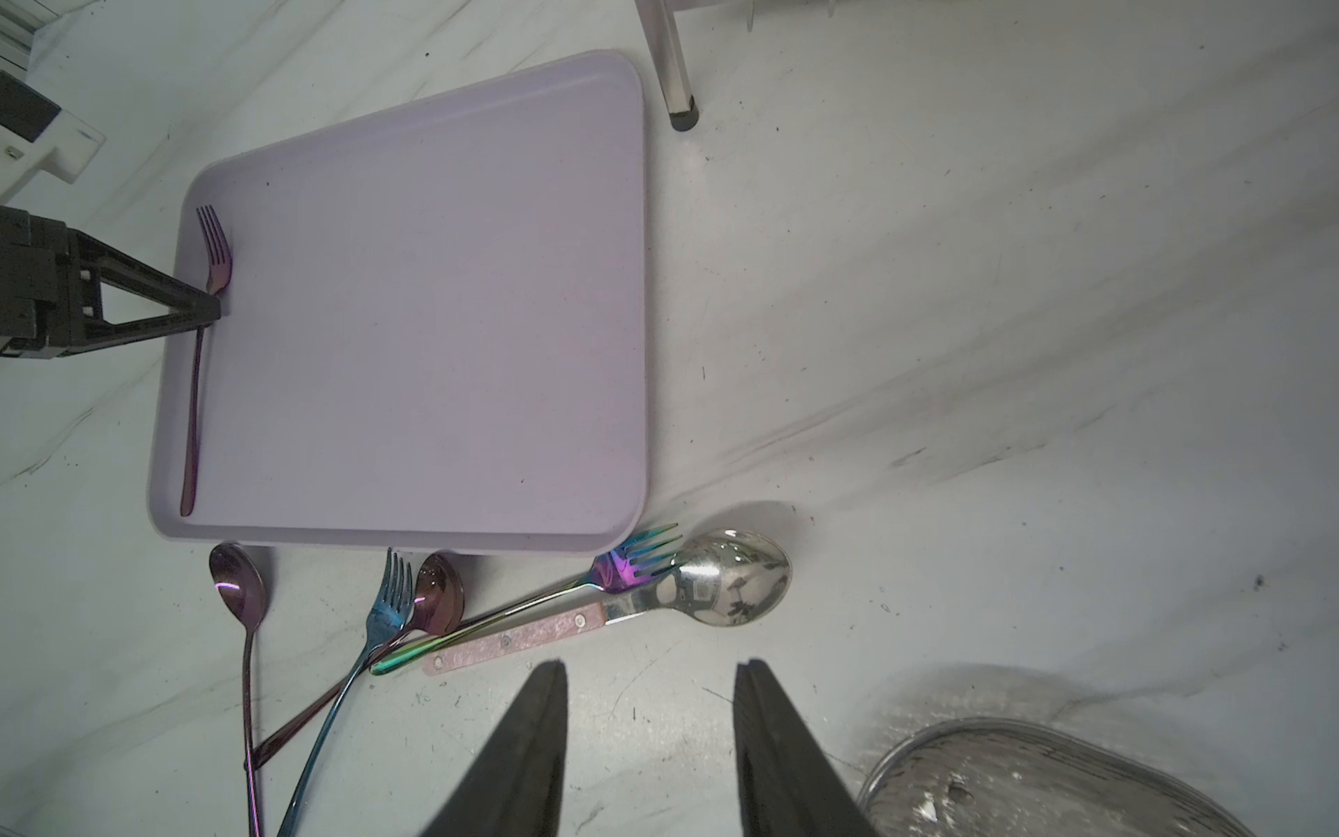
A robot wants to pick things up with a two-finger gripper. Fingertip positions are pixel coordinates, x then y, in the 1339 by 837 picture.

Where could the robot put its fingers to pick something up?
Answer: [[209, 593], [275, 547]]

